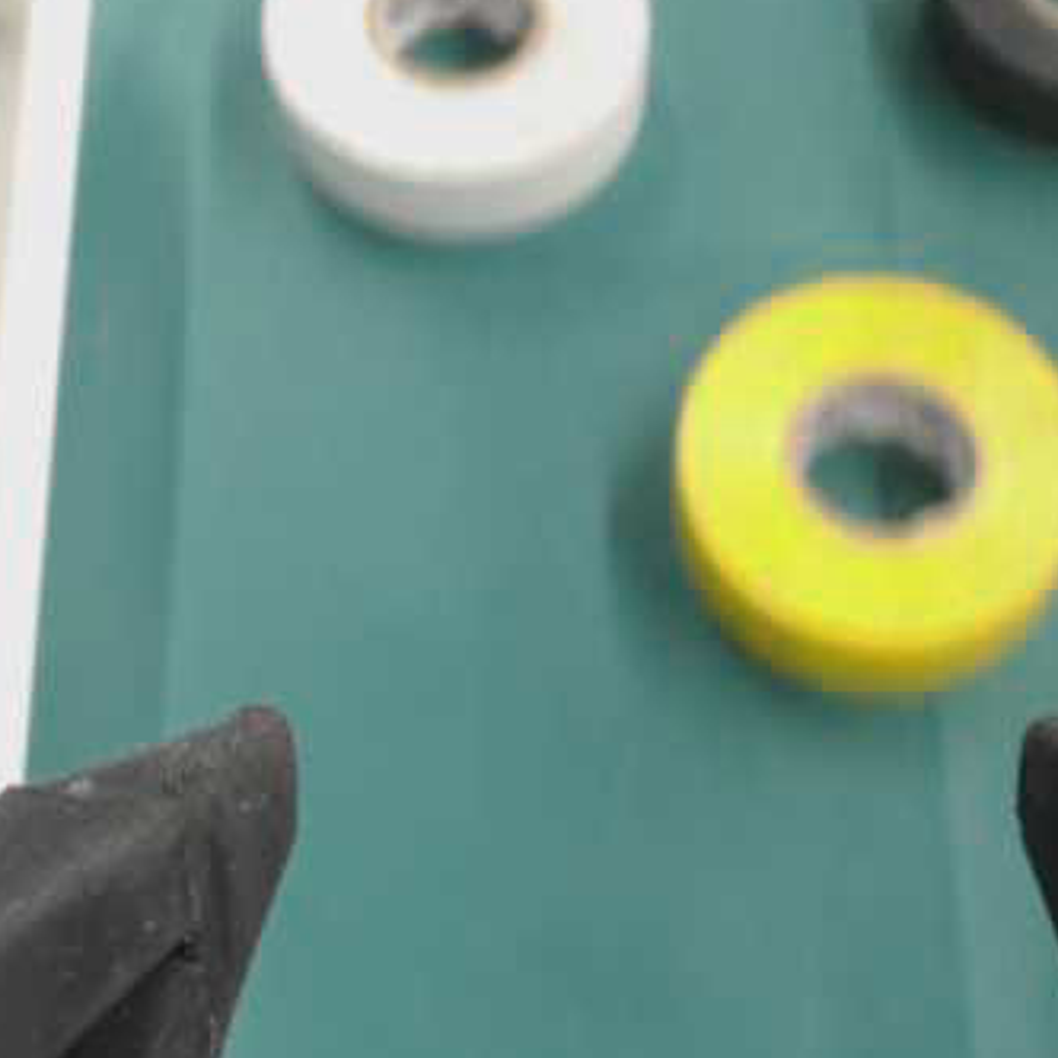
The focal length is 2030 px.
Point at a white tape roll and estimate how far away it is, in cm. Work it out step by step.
Pixel: (489, 141)
Edge pixels: (272, 82), (645, 82)
Span in the image = 645 - 272 = 373 px
Actual span ≈ 7.2 cm
Depth = focal length * actual span / span in the image = 2030 * 7.2 / 373 = 39.2 cm
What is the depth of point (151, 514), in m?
0.37
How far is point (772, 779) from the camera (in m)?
0.35
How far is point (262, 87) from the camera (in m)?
0.41
